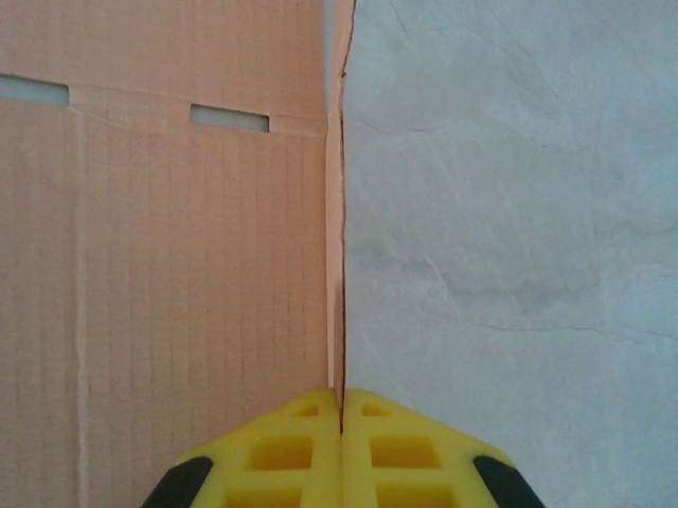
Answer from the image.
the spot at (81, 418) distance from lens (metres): 0.090
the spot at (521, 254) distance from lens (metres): 0.161
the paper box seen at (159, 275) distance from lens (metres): 0.098
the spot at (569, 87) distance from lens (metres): 0.177
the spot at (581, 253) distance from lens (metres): 0.179
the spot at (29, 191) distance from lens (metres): 0.086
